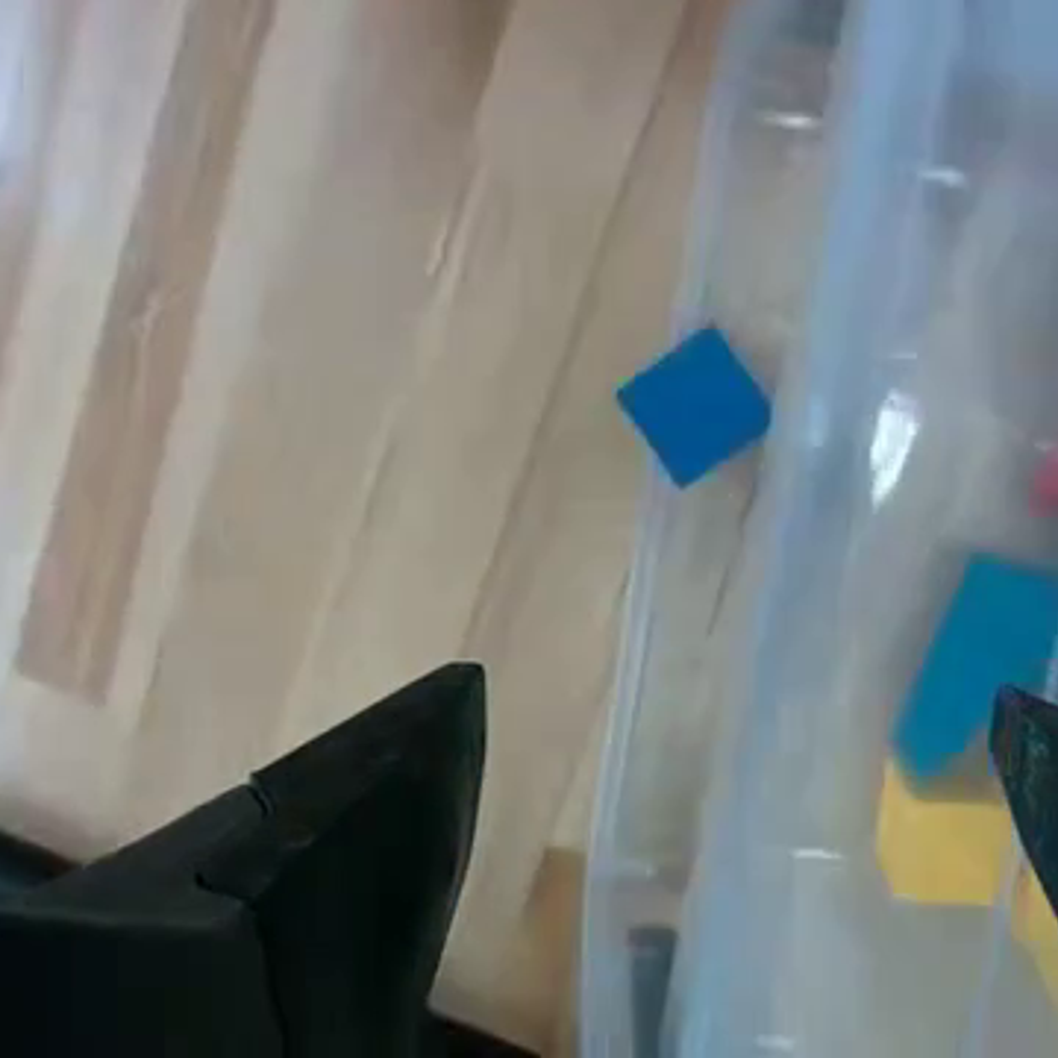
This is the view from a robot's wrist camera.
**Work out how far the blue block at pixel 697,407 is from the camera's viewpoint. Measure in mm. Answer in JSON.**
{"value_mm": 270}

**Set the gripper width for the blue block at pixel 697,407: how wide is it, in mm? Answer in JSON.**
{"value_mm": 34}

